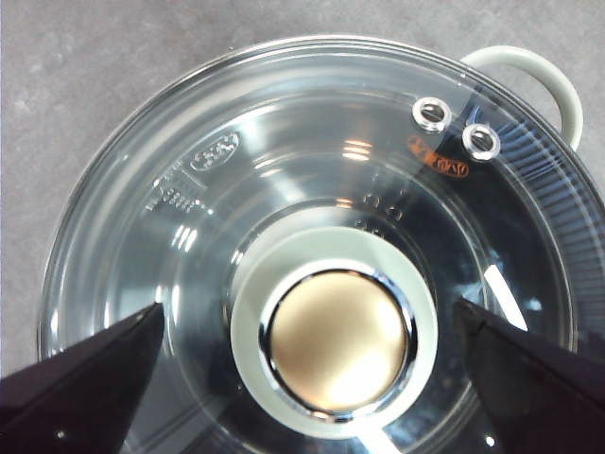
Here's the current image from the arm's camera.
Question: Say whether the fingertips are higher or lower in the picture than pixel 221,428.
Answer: Higher

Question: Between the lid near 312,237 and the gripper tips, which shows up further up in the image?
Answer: The lid near 312,237

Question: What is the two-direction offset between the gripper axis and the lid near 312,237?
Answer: Right by 0.001 m, up by 0.021 m

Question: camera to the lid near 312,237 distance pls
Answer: 0.137 m

